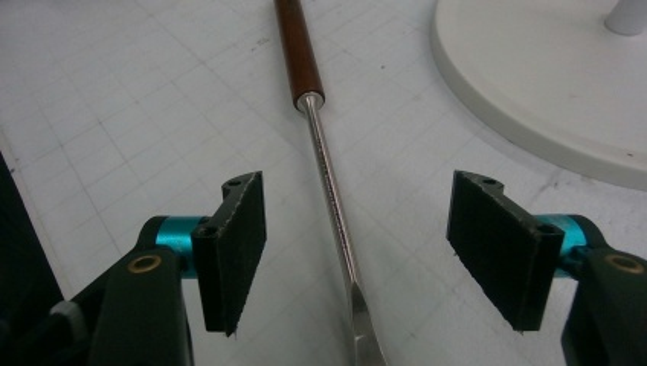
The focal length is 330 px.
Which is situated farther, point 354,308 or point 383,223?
point 383,223

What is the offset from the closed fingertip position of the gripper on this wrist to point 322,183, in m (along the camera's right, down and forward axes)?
(-0.009, -0.006, 0.041)

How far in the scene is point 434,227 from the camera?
14.4 centimetres

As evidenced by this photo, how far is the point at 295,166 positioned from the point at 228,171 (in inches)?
1.35

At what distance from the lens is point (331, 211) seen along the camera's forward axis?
0.145m

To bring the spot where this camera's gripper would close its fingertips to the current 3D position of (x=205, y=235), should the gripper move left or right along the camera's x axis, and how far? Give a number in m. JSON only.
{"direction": "left", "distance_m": 0.034}

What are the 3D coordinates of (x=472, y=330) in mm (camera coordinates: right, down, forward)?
(55, 55, 122)

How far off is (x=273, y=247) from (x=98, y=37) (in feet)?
0.712

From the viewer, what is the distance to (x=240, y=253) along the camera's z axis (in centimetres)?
8.0

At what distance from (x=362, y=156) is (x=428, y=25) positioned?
115 millimetres

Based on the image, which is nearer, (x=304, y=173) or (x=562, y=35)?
(x=304, y=173)

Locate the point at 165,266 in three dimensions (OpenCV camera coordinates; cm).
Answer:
(-3.0, 1.6, 6.3)

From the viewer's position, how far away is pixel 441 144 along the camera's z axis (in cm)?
16.7

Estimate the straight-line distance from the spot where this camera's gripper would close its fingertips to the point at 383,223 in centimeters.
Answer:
4.1

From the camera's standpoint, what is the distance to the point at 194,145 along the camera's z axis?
0.585 feet

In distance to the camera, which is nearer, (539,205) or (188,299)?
(188,299)

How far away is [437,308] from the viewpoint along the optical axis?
12.7 centimetres

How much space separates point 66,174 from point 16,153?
0.040 m

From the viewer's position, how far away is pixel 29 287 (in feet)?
0.468

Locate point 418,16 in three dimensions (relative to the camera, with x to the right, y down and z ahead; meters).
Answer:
(0.065, -0.113, 0.223)

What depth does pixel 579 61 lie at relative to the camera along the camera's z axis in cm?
17.4

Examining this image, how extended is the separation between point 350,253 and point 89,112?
180mm

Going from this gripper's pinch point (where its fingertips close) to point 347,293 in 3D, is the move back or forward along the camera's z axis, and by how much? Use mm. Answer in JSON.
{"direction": "forward", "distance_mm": 18}

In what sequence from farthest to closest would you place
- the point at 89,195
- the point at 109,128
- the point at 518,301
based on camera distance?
the point at 109,128, the point at 89,195, the point at 518,301

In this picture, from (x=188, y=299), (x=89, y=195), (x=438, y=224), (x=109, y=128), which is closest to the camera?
(x=188, y=299)

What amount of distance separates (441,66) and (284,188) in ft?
0.377

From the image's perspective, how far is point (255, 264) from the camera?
0.299 ft
